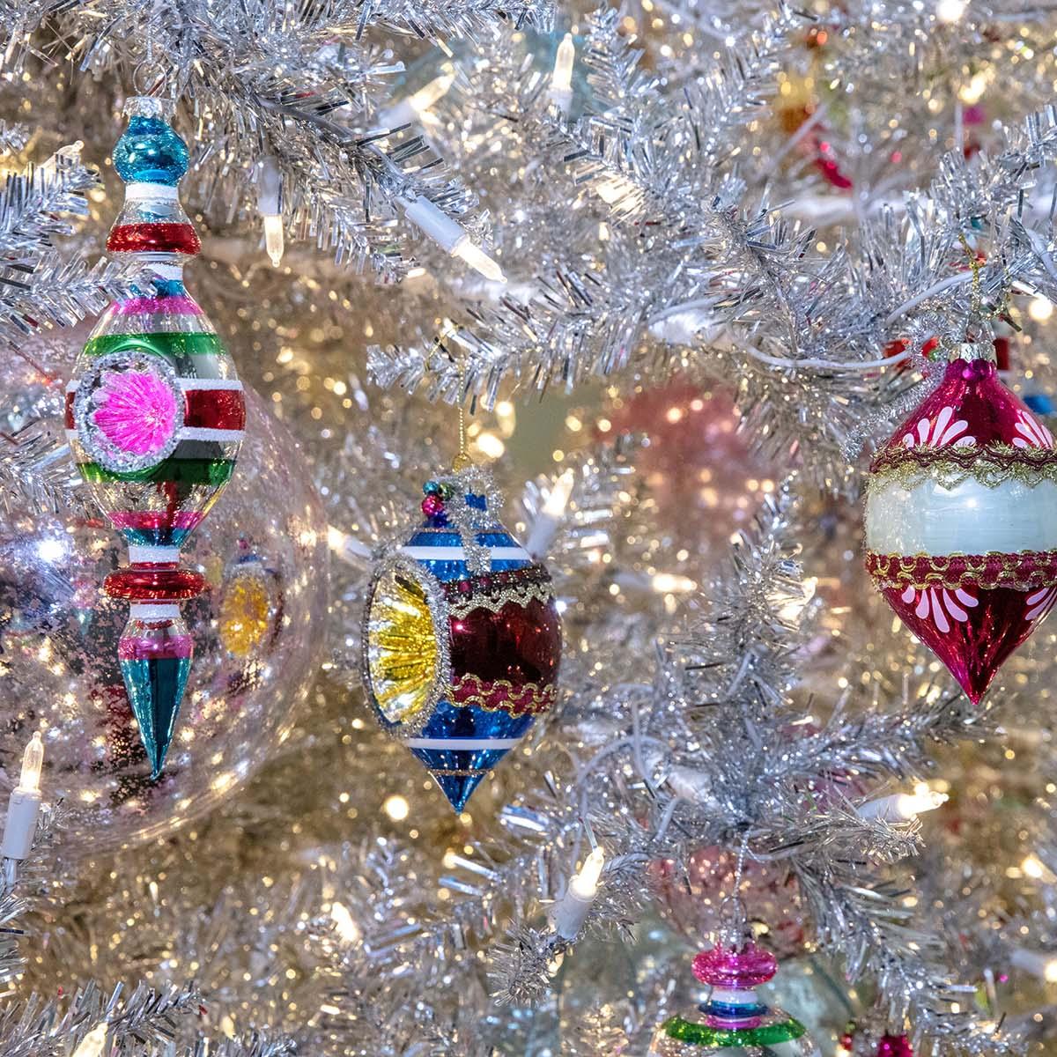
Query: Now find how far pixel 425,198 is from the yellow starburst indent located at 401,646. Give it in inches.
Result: 5.8in
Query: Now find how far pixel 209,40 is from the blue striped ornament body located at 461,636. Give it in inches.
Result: 8.0in
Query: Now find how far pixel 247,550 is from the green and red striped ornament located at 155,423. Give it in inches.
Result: 3.8in
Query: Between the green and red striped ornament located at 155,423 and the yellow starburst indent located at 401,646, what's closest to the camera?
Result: the green and red striped ornament
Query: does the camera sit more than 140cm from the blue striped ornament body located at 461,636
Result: no
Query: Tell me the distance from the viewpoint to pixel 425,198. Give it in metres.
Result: 0.754m
